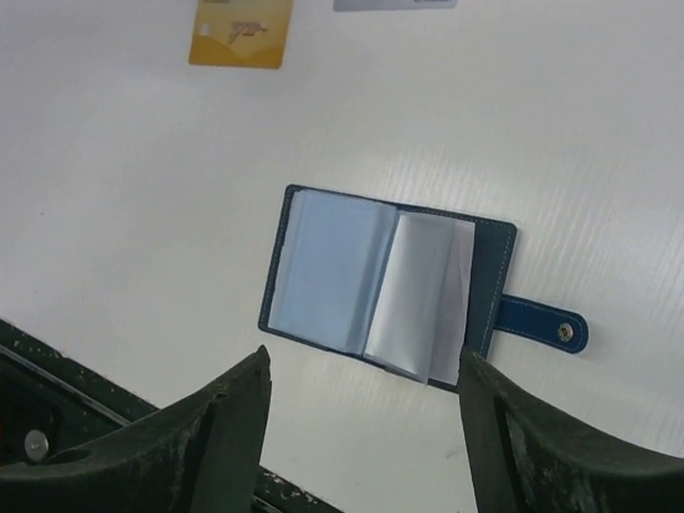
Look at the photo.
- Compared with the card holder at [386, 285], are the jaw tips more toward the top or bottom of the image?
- bottom
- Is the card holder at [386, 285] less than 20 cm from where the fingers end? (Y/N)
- Y
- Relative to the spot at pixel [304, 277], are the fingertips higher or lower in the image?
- lower
